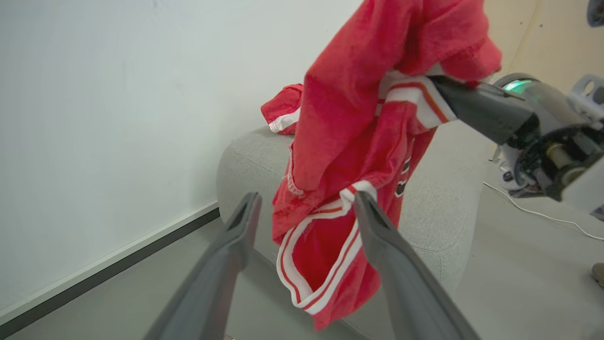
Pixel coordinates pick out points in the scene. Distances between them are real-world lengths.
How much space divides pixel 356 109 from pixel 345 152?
2.9 centimetres

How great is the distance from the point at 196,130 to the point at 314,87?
23.06 inches

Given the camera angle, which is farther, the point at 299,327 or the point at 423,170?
the point at 299,327

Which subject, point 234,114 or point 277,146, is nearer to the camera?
point 277,146

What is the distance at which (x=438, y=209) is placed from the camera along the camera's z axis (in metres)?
0.391

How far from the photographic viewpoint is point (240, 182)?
0.523 meters

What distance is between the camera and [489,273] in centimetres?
70.4

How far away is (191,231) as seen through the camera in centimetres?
75.0

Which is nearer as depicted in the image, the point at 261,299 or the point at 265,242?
the point at 265,242

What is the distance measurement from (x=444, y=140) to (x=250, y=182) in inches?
19.14

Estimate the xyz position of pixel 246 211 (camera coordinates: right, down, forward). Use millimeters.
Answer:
(-23, 13, 95)

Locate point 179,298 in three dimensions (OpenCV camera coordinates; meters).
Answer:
(-0.033, 0.032, 0.062)

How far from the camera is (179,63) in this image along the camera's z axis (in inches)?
20.67

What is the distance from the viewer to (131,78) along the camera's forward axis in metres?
0.466

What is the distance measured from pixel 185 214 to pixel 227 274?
2.381 ft

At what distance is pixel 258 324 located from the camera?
0.538 meters

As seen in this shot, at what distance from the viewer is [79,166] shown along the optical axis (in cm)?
45.5
